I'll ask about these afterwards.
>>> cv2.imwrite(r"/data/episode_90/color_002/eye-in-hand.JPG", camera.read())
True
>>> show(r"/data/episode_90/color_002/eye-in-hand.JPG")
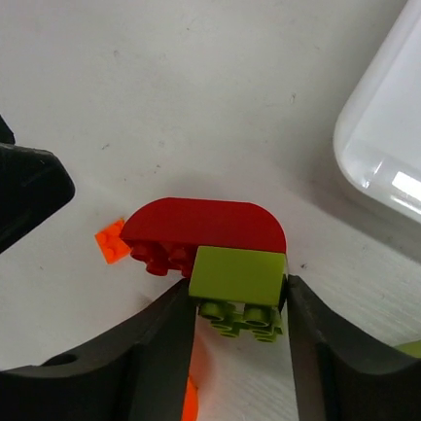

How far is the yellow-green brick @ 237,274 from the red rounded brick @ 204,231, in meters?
0.021 meters

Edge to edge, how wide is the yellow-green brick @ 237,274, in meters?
0.018 meters

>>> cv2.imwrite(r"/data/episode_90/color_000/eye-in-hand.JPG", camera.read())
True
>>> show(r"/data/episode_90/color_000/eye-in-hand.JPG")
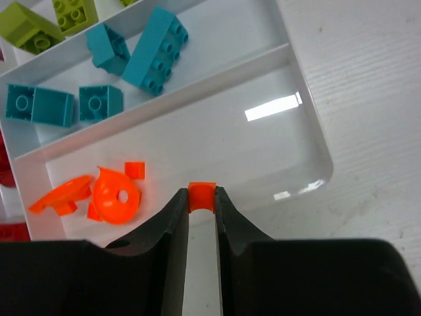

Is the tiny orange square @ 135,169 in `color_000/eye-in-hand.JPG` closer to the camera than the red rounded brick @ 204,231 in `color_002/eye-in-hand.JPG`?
No

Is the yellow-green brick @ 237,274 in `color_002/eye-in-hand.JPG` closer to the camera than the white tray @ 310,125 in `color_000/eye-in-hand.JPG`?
Yes

